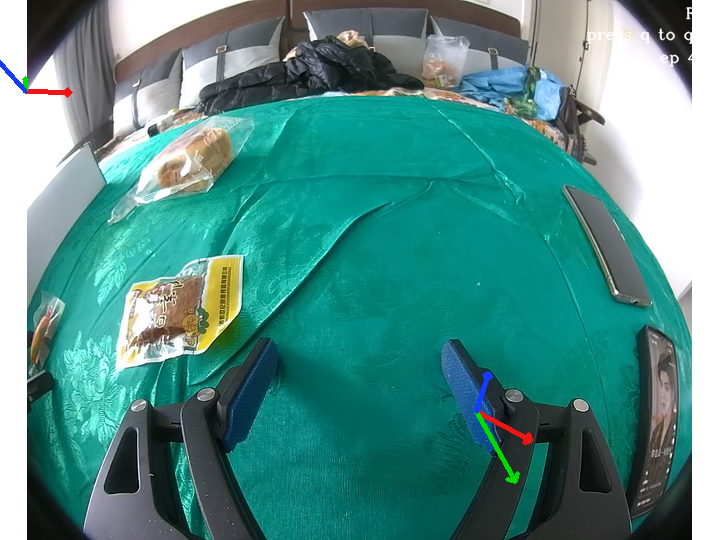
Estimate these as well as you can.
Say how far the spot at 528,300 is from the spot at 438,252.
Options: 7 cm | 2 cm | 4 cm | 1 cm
7 cm
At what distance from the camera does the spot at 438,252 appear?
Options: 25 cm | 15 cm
15 cm
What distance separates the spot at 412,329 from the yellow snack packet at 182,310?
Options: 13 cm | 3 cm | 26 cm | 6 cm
13 cm
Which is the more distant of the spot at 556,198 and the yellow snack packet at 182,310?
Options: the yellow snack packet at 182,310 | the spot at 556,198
the spot at 556,198
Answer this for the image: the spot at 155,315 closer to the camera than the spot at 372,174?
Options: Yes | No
Yes
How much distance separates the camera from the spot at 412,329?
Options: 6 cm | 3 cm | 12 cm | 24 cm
12 cm
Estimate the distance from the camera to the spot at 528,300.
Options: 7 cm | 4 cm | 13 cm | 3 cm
13 cm
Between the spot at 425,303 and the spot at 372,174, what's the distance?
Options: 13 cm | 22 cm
13 cm
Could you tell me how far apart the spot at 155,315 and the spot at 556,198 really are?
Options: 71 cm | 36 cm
36 cm
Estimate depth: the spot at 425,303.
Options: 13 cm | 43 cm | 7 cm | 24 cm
13 cm
